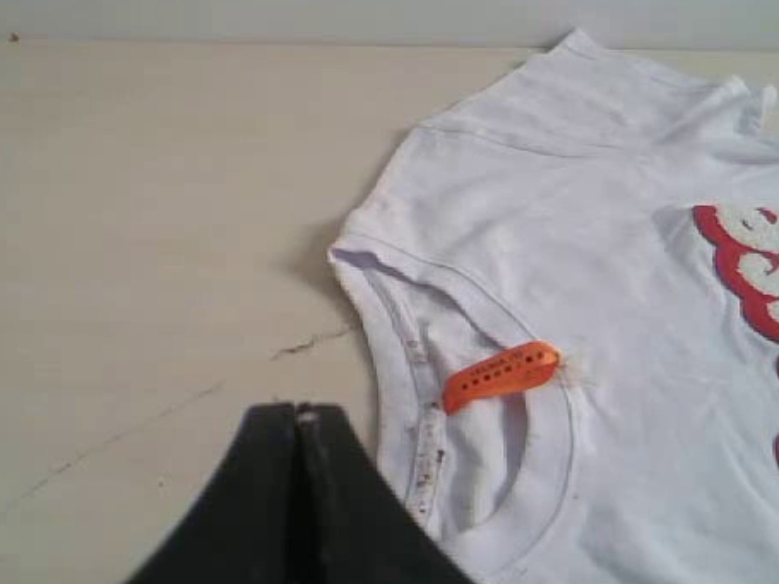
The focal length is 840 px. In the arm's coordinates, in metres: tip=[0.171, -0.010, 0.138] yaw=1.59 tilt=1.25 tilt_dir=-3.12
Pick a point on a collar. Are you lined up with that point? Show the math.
Collar: at (552, 468)
Going straight down, the gripper lands: below the image
Gap right in the image ≈ 0.099 m
Gap up in the image ≈ 0.127 m
Image right, in the arm's axes = (cos(yaw), sin(yaw)) = (cos(1.59), sin(1.59)) = (-0.019, 1.000)
Image up, in the arm's axes = (-sin(yaw), cos(yaw)) = (-1.000, -0.019)
Move = gap right × image right + gap up × image up = 0.099 × (-0.019, 1.000) + 0.127 × (-1.000, -0.019) = (-0.129, 0.097) m
Goal = tip + move = (0.171, -0.010) + (-0.129, 0.097) = (0.042, 0.087) m
Length of the move = √((-0.129)² + 0.097²) = 0.161 m
Lined up (within 0.02 m)? 0.161 ≥ 0.02, so no
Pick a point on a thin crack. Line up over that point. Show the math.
Thin crack: at (312, 339)
Going straight down, the gripper lands: below the image
Gap right in the image ≈ 0.008 m
Gap up in the image ≈ 0.200 m
Image right, in the arm's axes = (cos(yaw), sin(yaw)) = (cos(1.59), sin(1.59)) = (-0.019, 1.000)
Image up, in the arm's axes = (-sin(yaw), cos(yaw)) = (-1.000, -0.019)
Move = gap right × image right + gap up × image up = 0.008 × (-0.019, 1.000) + 0.200 × (-1.000, -0.019) = (-0.200, 0.004) m
Goal = tip + move = (0.171, -0.010) + (-0.200, 0.004) = (-0.029, -0.006) m
Length of the move = √((-0.200)² + 0.004²) = 0.200 m
Lined up to begin with (within 0.02 m)? 0.200 ≥ 0.02, so no
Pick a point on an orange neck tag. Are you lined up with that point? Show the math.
Orange neck tag: at (500, 375)
Going straight down, the gripper lands: below the image
Gap right in the image ≈ 0.085 m
Gap up in the image ≈ 0.163 m
Image right, in the arm's axes = (cos(yaw), sin(yaw)) = (cos(1.59), sin(1.59)) = (-0.019, 1.000)
Image up, in the arm's axes = (-sin(yaw), cos(yaw)) = (-1.000, -0.019)
Move = gap right × image right + gap up × image up = 0.085 × (-0.019, 1.000) + 0.163 × (-1.000, -0.019) = (-0.165, 0.082) m
Goal = tip + move = (0.171, -0.010) + (-0.165, 0.082) = (0.006, 0.072) m
Length of the move = √((-0.165)² + 0.082²) = 0.184 m
Lined up (within 0.02 m)? 0.184 ≥ 0.02, so no
